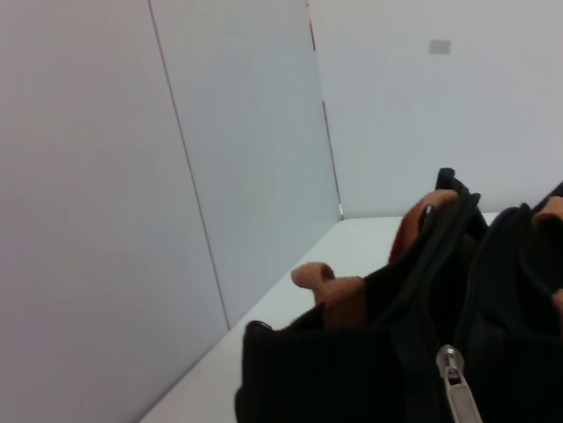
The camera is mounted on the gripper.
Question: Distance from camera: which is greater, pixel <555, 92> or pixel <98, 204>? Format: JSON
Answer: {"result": "pixel <555, 92>"}

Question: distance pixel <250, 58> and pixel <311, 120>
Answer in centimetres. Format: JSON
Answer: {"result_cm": 19.4}

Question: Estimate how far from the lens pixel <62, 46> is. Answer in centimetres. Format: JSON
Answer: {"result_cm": 43.7}

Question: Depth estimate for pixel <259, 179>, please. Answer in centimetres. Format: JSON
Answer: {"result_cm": 70.6}

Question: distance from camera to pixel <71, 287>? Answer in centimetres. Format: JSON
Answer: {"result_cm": 43.2}

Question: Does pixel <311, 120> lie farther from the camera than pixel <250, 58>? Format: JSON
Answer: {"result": true}

